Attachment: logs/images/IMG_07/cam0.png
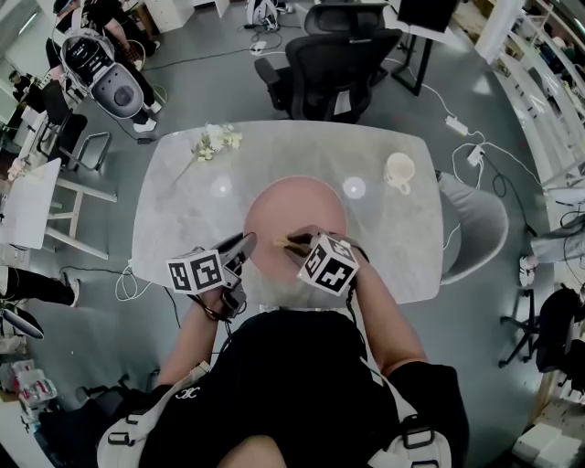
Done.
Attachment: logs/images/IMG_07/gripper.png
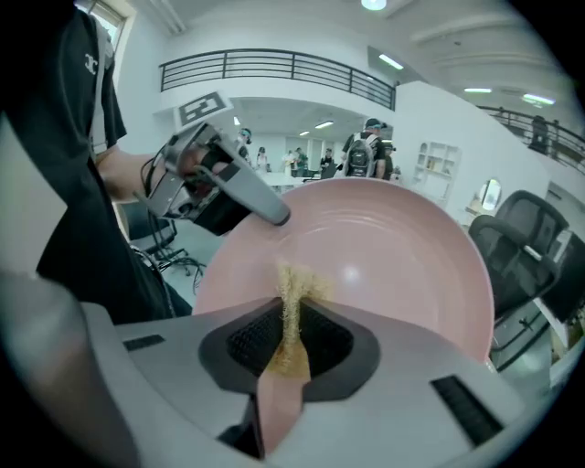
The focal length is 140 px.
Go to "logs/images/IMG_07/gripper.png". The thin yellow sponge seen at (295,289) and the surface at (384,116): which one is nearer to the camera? The thin yellow sponge seen at (295,289) is the nearer one.
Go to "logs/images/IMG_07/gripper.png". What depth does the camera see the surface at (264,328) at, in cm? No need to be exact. Looks like 8 cm.
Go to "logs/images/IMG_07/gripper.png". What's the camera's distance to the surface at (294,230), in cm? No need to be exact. That's 15 cm.
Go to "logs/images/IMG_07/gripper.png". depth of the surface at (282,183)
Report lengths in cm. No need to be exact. 155 cm.
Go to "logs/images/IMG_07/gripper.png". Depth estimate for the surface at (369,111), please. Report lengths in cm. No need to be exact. The depth is 257 cm.
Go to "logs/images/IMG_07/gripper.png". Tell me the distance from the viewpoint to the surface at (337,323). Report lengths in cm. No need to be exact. It's roughly 7 cm from the lens.
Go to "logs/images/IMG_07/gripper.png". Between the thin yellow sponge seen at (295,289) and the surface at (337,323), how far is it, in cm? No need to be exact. Roughly 4 cm.
